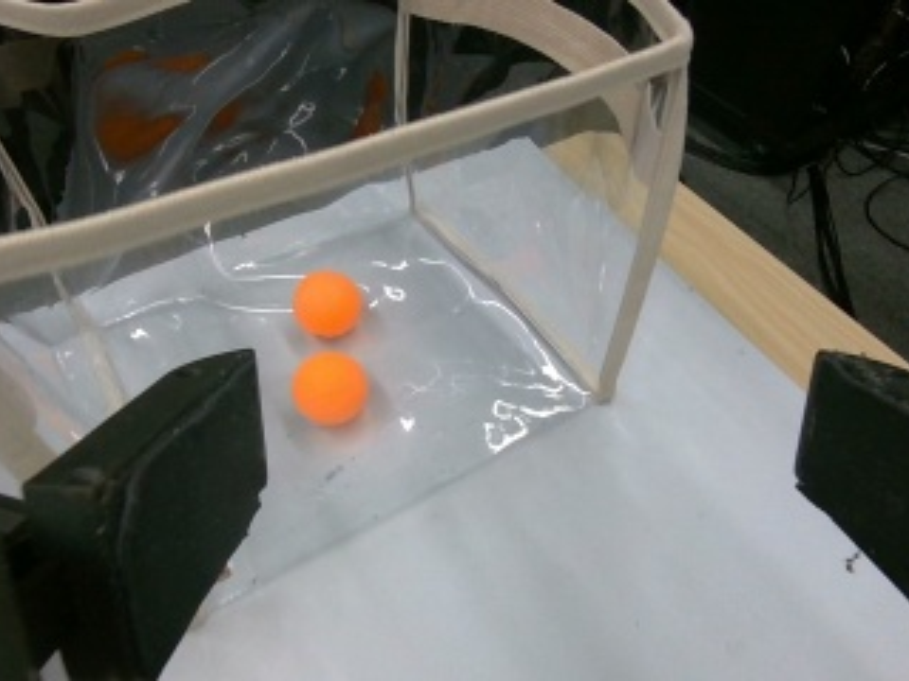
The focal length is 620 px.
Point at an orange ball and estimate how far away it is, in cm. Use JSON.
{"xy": [330, 378], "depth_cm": 34.4}
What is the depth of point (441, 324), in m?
0.395
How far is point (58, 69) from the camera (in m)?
0.252
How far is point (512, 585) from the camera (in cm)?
29.8
